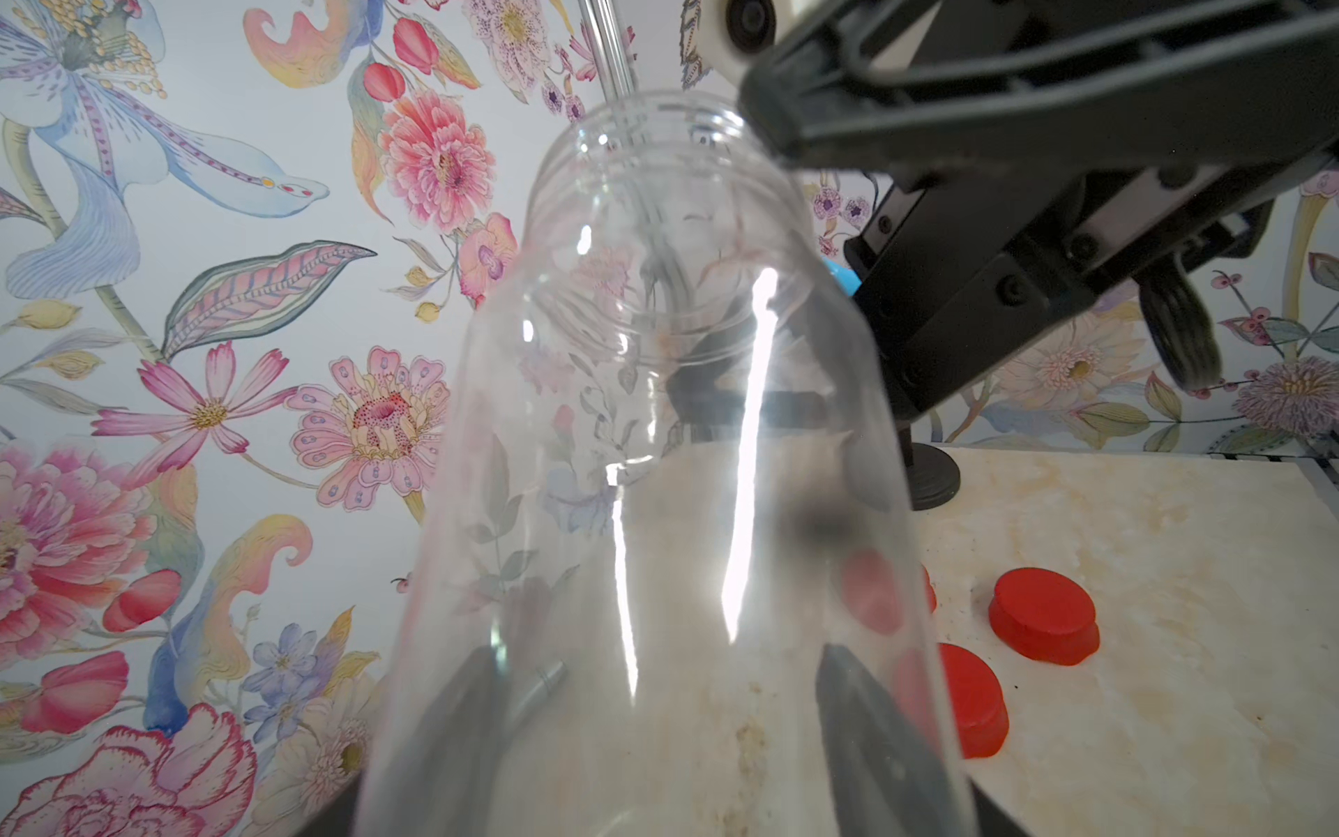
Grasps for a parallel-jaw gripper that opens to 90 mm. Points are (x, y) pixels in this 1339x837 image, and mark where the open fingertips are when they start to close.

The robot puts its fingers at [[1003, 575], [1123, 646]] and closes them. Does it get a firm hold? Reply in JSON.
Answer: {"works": true}

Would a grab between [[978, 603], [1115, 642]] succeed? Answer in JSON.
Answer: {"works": true}

